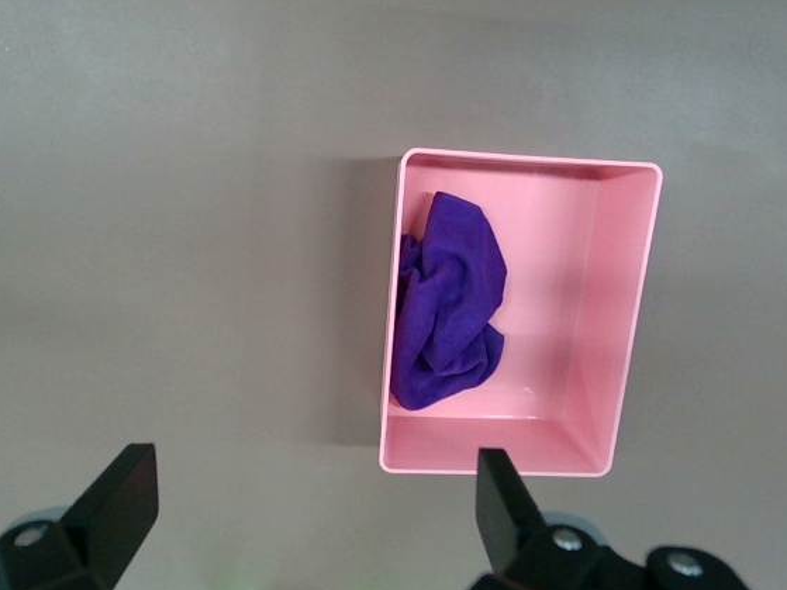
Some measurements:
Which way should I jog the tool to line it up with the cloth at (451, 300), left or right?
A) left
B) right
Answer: B) right
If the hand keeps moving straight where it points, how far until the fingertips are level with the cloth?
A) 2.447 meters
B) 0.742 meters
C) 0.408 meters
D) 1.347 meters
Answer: C) 0.408 meters
